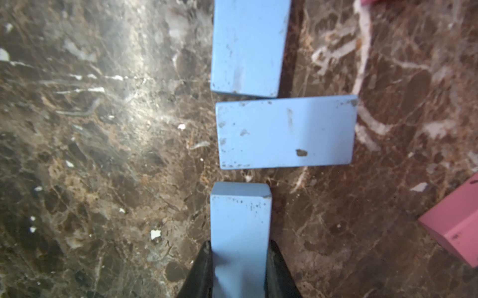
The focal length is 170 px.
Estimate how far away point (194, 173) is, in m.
0.09
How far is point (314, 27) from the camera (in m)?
0.08
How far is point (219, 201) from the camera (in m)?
0.08
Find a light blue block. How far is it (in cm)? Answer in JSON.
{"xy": [251, 23], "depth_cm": 6.4}
